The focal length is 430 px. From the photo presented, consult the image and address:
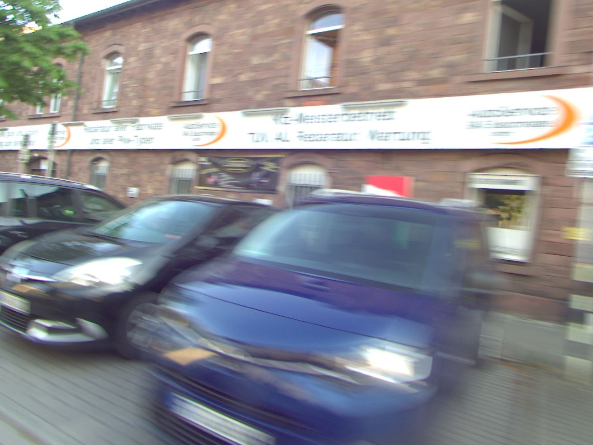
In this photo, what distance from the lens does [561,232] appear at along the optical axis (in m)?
7.65

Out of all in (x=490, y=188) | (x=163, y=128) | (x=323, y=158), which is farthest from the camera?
(x=163, y=128)

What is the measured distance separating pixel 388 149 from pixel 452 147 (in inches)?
51.1

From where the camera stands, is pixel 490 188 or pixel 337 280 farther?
pixel 490 188

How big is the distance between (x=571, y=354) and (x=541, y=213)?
298 centimetres

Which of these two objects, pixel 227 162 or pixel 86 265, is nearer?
pixel 86 265

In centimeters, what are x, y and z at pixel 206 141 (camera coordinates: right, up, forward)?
(-260, 225, 1220)

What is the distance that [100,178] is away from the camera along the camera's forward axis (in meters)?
15.7

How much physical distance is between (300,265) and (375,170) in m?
7.03

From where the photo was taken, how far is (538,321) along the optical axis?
25.1 feet

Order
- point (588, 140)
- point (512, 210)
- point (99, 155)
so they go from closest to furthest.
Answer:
point (588, 140) < point (99, 155) < point (512, 210)

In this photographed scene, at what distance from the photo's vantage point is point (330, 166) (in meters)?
10.2

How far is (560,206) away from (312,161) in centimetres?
524

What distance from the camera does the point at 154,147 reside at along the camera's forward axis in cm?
1345

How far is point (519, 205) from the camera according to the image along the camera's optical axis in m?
21.6

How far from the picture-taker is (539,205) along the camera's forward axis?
795 cm

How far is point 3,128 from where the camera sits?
1969 centimetres

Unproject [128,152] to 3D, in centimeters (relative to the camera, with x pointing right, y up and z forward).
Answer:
(-577, 231, 1448)

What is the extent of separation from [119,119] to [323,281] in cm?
1383

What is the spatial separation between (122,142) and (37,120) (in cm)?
663

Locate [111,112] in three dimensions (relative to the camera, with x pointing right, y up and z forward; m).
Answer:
(-6.58, 3.77, 15.02)

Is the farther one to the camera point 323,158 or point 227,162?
point 227,162

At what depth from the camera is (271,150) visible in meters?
11.1
